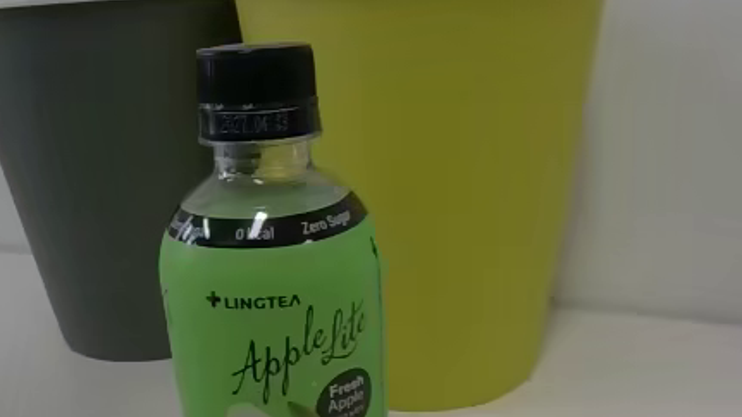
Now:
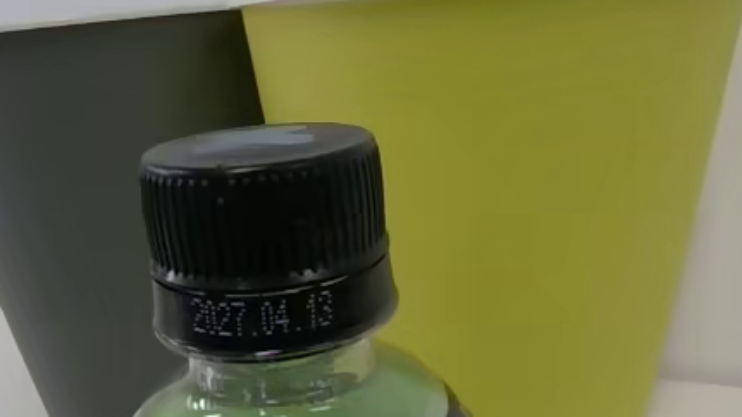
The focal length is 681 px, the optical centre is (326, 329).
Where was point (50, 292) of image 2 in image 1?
[70, 214]
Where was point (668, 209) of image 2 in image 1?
[540, 149]
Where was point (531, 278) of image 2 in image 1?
[439, 195]
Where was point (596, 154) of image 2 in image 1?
[483, 103]
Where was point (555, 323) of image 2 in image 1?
[458, 230]
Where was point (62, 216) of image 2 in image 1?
[85, 151]
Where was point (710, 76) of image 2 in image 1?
[566, 53]
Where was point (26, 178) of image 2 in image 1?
[58, 119]
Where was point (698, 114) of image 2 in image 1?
[558, 80]
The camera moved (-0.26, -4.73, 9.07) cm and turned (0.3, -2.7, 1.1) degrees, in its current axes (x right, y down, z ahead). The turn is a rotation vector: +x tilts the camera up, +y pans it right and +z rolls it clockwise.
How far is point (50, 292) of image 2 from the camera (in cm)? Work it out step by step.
Match in image 1: (70, 214)
Lens distortion: small
Without the rotation = (70, 214) rotated by (-0.3, 2.7, -1.1) degrees = (104, 224)
Shift in y = 224 - 292 = -68 px
Pixels from centre = 224 - 329 = -105 px
Depth = (focal length * move down - pixels from centre * move ahead) / shift = (681 * (-4.73) - (-105) * 9.07) / (-68) = (-3221.13 - (-952.35)) / (-68) = -2268.78 / (-68) = 33.4 cm
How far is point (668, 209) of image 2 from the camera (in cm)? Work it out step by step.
Match in image 1: (540, 149)
Lens distortion: small
Without the rotation = (540, 149) rotated by (-0.3, 2.7, -1.1) degrees = (572, 146)
Shift in x = 572 - 668 = -96 px
Pixels from centre = 572 - 326 = 246 px
Depth = (focal length * move right - pixels from centre * move ahead) / shift = (681 * (-0.26) - 246 * 9.07) / (-96) = (-177.06 - 2231.22) / (-96) = -2408.28 / (-96) = 25.1 cm
